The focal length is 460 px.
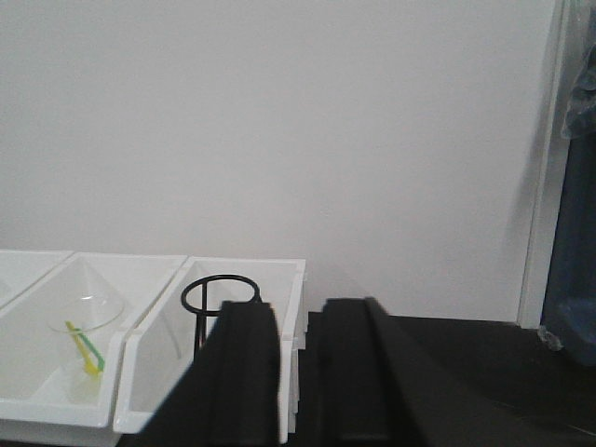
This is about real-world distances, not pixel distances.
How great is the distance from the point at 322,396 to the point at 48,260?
26.13 inches

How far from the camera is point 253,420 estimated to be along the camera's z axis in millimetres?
71

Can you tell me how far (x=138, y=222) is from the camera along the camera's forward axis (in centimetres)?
67.6

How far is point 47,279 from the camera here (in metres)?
0.556

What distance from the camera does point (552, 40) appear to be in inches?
21.26

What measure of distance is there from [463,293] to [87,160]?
1.849 feet

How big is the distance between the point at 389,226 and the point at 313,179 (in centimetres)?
12.4

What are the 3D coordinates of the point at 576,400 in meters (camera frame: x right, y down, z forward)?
(0.304, 0.210, 0.511)

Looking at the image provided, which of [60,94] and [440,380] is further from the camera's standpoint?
[60,94]

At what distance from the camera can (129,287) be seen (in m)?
0.628

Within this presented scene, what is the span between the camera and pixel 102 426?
0.413 metres

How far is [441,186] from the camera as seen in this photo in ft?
1.992

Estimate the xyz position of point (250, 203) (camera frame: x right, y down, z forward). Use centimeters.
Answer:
(-6.9, -0.9, 64.6)

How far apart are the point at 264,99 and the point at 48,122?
1.006ft

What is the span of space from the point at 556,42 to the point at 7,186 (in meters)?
0.760

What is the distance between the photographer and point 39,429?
0.453 metres

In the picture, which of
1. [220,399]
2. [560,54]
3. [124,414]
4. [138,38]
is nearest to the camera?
[220,399]

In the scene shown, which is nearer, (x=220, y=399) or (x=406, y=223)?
(x=220, y=399)

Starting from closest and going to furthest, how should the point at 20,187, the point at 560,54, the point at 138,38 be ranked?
the point at 560,54
the point at 138,38
the point at 20,187

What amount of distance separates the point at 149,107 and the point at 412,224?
0.389 m

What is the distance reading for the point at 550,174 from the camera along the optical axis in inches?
22.73

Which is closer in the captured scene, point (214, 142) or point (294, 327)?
point (294, 327)

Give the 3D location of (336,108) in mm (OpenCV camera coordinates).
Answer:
(47, -131, 592)
